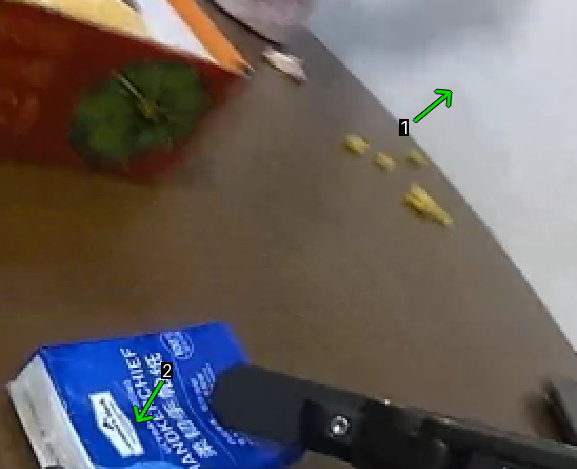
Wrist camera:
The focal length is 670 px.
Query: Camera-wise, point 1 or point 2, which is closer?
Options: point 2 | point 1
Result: point 2
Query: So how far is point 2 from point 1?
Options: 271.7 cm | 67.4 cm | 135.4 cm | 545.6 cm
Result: 67.4 cm
